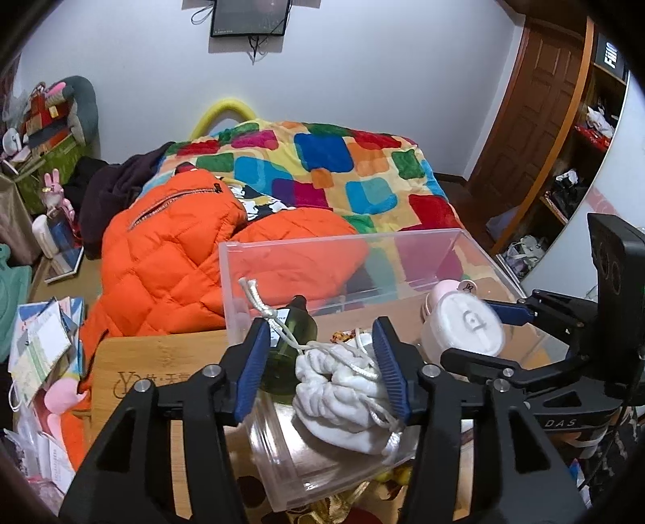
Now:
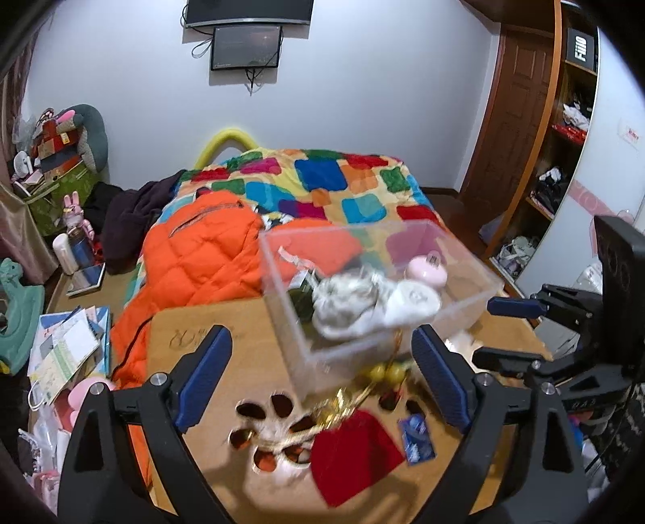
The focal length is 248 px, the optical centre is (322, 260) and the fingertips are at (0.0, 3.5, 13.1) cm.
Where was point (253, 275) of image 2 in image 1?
[218, 297]
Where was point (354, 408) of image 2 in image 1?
[348, 508]
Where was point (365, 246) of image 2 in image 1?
[372, 256]
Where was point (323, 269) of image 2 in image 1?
[317, 290]
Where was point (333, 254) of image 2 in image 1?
[330, 267]
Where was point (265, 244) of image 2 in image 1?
[226, 262]
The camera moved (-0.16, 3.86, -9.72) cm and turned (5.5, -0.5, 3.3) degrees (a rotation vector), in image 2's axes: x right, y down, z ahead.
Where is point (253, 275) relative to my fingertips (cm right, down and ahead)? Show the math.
Same point in image 1: (218, 297)
Lens distortion: small
Corrected for the turn = (218, 297) rotated by (-5.5, 0.5, -3.3) degrees = (221, 328)
Shift in y = 328 - 275 = 53 px
Pixels from centre = 328 - 260 = 68 px
Depth = (focal length * move down - pixels from centre * move ahead) / shift = (248 * 3.86 - 68 * (-9.72)) / 53 = (957.28 - (-660.96)) / 53 = 1618.24 / 53 = 30.5 cm
Right of the camera ~ -8.8 cm
Down from the camera ~ 2.0 cm
From the fingertips = (right, down, depth) - fingertips = (-8.8, 2.0, 30.5) - (0.0, 3.5, 13.1) = (-8.8, -1.5, 17.4) cm
Between the fingers? no
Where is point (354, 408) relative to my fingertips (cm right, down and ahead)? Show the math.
Same point in image 1: (348, 508)
Lens distortion: too large to triangulate
Depth by eye ~ 17.1 cm
Right of the camera ~ 2.5 cm
Down from the camera ~ 11.8 cm
From the fingertips = (right, down, depth) - fingertips = (2.5, 11.8, 17.1) - (0.0, 3.5, 13.1) = (2.5, 8.3, 4.0) cm
Between the fingers? no
